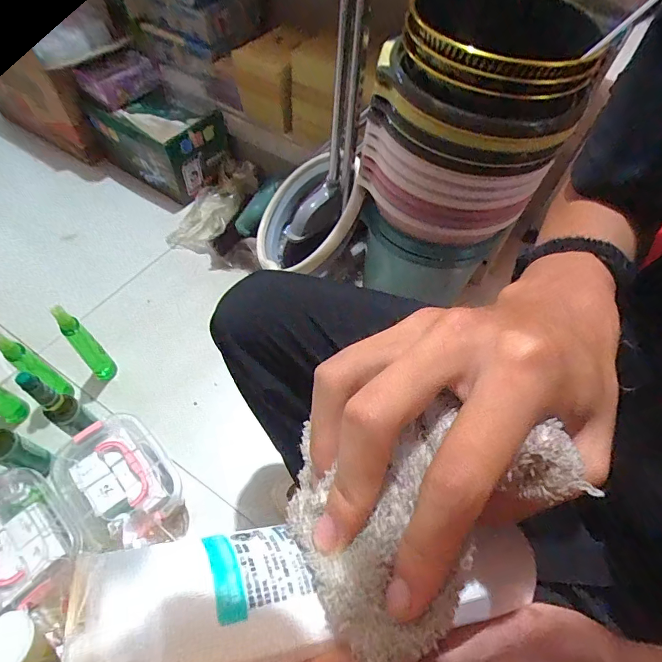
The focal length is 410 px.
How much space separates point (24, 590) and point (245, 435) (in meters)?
0.429

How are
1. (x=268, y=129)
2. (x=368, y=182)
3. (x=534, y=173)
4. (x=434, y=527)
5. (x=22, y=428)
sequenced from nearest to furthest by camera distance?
(x=434, y=527) < (x=534, y=173) < (x=368, y=182) < (x=22, y=428) < (x=268, y=129)

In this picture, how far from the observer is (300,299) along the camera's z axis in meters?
0.445

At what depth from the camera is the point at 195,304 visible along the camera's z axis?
975 millimetres

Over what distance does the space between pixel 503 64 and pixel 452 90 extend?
0.059m

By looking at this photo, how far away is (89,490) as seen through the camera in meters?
0.632

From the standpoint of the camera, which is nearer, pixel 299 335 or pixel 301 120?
pixel 299 335

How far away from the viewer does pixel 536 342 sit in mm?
130

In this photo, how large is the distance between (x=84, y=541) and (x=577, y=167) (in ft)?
2.488

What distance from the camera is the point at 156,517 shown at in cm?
60.5

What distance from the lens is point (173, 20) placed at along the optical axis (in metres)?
1.092

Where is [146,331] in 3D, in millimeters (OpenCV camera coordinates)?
(-411, 1, 916)

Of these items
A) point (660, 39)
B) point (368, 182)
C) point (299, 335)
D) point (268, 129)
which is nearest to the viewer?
point (660, 39)

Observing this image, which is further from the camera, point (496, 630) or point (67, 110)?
point (67, 110)

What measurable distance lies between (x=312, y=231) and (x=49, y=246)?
0.685m

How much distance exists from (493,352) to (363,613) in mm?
89

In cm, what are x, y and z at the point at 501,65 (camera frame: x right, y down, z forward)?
(18.4, -28.7, 44.4)

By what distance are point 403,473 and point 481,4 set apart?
75.4 cm

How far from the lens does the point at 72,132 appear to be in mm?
1121

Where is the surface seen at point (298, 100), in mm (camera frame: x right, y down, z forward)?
(-77, -538, 957)

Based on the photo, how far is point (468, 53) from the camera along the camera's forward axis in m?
0.446

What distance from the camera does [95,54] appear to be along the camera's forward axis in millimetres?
1039
